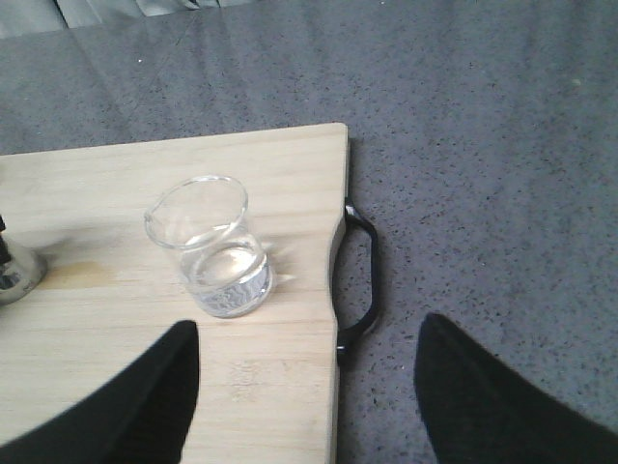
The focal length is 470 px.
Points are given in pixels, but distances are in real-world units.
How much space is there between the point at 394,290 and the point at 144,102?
341 mm

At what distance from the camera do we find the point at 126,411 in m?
0.075

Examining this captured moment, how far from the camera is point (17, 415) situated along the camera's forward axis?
0.228 metres

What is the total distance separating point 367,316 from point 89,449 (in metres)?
0.187

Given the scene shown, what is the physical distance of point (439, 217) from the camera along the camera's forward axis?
11.72 inches

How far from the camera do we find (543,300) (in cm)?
24.4

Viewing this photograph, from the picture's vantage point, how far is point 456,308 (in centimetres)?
25.0

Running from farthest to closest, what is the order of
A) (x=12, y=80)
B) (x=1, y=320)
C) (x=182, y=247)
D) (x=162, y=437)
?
(x=12, y=80) > (x=1, y=320) > (x=182, y=247) > (x=162, y=437)

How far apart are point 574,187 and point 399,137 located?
125 millimetres

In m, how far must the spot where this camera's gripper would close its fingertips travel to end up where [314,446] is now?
0.097

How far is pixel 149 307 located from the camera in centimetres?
26.2

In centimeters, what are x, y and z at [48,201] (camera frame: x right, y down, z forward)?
(-19.5, -1.5, 35.2)

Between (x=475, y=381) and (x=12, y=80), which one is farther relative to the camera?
(x=12, y=80)

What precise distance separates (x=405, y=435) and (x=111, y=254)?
0.203m

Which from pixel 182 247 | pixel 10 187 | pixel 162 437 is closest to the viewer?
pixel 162 437

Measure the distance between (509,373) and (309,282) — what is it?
0.562 feet

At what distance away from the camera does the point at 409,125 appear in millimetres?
372

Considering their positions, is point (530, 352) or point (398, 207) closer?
point (530, 352)

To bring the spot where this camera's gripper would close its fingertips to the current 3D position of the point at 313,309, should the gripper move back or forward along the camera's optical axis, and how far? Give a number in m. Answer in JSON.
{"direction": "forward", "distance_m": 0.125}

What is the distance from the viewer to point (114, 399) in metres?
0.078

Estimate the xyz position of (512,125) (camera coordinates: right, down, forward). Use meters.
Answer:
(0.147, -0.071, 0.350)

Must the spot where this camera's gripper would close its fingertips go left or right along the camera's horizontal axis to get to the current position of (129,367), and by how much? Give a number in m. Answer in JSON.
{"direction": "left", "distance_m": 0.035}

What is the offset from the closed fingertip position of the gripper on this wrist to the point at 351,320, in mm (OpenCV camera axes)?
(20, 21, 137)

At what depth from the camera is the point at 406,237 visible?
29.0 cm

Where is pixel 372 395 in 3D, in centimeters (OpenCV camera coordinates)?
(2.8, 8.2, 22.4)

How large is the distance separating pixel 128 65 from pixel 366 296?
43.7 centimetres

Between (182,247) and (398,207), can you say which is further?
(398,207)
